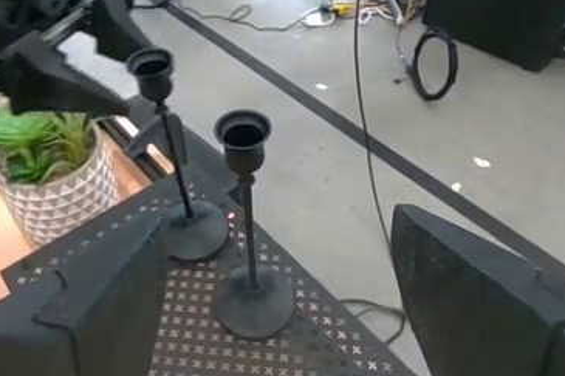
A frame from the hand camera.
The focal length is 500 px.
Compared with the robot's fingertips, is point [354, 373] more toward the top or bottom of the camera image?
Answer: bottom
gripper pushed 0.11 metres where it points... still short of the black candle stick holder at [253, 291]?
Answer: yep
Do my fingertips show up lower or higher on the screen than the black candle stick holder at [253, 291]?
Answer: higher
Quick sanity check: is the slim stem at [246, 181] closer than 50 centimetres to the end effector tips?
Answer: yep
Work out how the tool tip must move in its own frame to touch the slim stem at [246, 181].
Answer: left 0.005 metres, down 0.078 metres and forward 0.187 metres
